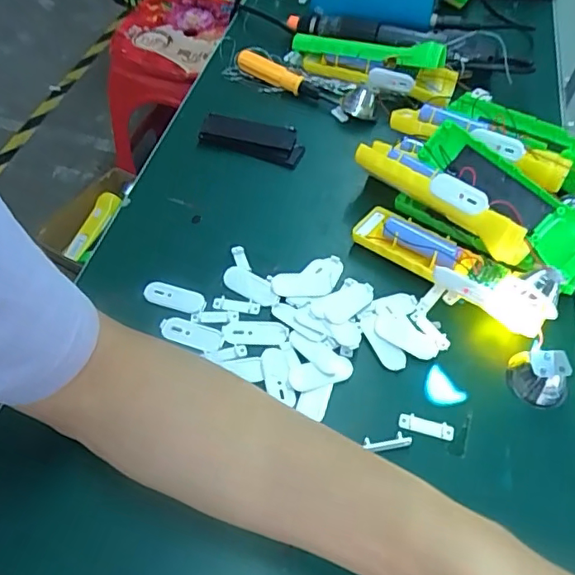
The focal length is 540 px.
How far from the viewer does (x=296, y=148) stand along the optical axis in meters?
0.54

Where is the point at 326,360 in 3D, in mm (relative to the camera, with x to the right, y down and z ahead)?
(29, 53, 395)

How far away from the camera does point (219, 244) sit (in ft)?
1.55

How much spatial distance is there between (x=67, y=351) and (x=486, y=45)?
0.55m

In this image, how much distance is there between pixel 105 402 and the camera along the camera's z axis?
11.24 inches

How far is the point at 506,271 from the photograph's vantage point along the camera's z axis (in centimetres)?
41.9

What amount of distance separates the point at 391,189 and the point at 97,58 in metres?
1.84

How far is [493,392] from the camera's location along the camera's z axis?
1.296ft

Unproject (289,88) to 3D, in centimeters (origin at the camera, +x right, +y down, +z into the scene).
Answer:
(0.2, -21.8, 59.3)

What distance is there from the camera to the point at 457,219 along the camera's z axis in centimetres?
43.3

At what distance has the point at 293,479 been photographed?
10.09 inches

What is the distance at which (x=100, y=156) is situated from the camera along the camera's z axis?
171.9 centimetres

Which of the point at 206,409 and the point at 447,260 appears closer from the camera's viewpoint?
the point at 206,409

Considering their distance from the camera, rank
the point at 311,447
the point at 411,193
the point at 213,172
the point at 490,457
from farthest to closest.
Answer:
the point at 213,172, the point at 411,193, the point at 490,457, the point at 311,447

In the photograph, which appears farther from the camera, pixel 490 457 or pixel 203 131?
pixel 203 131

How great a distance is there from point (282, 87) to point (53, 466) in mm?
438

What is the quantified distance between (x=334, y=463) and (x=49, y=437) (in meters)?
0.21

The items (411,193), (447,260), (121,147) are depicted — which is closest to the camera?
(447,260)

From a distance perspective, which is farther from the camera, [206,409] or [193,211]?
[193,211]

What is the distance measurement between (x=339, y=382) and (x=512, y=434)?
0.406 ft

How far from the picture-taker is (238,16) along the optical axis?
699 mm

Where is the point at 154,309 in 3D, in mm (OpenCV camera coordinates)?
(-107, 18, 432)

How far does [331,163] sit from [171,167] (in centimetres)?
15.5
